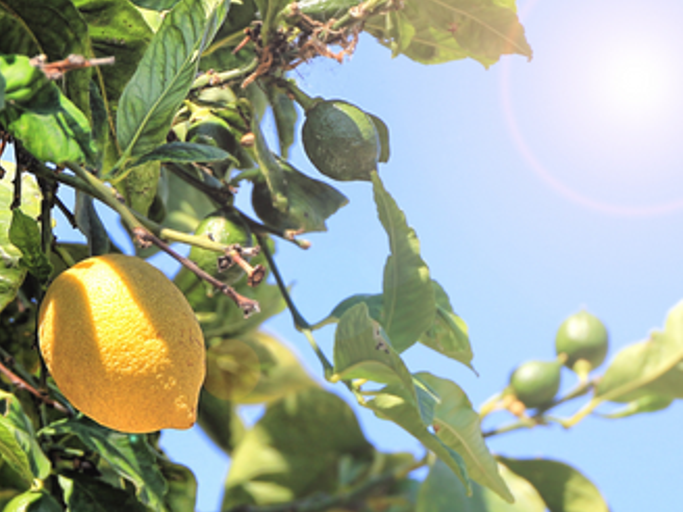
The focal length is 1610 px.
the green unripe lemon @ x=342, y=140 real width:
0.03 m
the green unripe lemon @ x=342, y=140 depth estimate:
0.73 m
